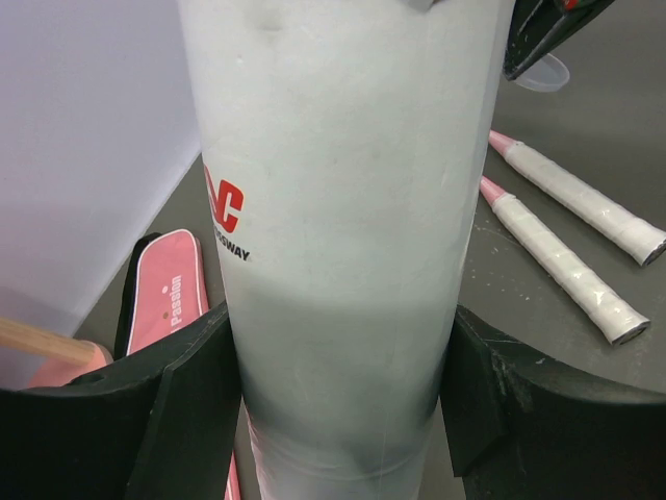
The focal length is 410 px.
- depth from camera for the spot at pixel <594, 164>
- Approximately 39.0cm
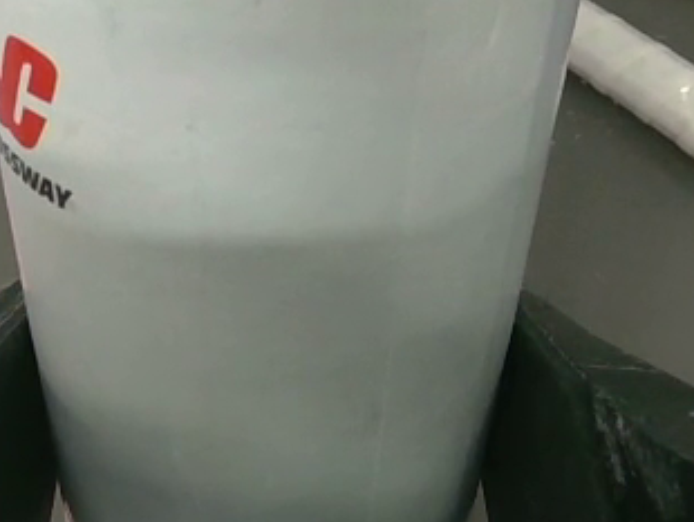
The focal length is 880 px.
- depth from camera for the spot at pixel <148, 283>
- Approximately 8.3cm
